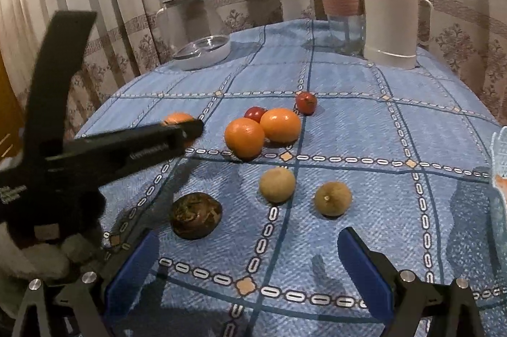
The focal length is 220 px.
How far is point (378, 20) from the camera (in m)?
0.294
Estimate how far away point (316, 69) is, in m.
0.340
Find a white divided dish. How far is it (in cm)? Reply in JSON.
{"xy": [204, 50], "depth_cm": 47.3}
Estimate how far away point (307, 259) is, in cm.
13.6
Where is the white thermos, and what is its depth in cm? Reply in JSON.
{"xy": [390, 6], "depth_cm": 25.7}
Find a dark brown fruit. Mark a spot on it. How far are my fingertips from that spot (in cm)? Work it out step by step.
Where the fingertips would meet: pixel (247, 228), depth ≈ 12.9 cm
Dark brown fruit: pixel (195, 215), depth ≈ 15.9 cm
Forward = object depth − fingertip depth = 15.9 − 12.9 = 3.0 cm
Right of the fingertips ≈ -3.8 cm
Down from the fingertips ≈ -0.1 cm
Distance = √(forward² + right² + down²) = √(3.0² + (-3.8)² + (-0.1)²) = 4.8 cm
